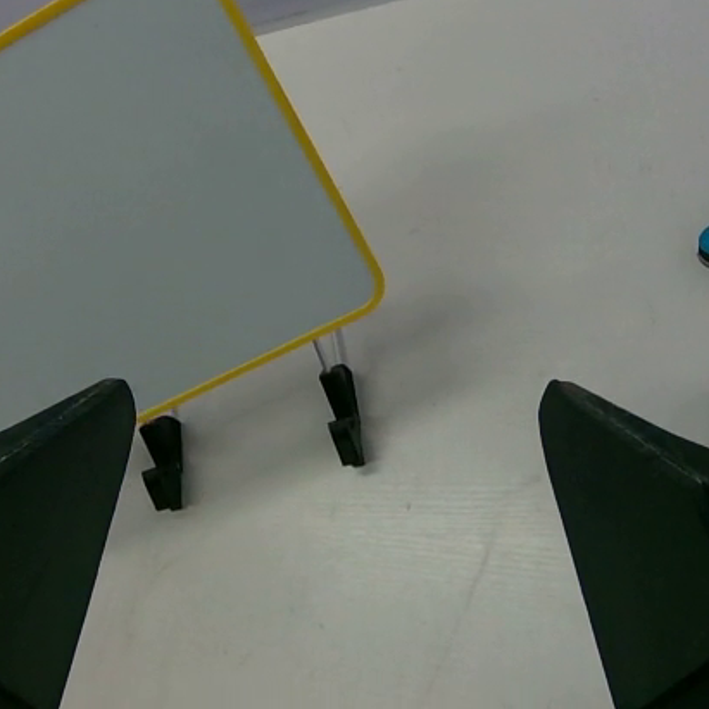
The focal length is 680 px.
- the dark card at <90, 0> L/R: dark card not found
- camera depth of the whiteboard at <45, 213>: 33.3 cm
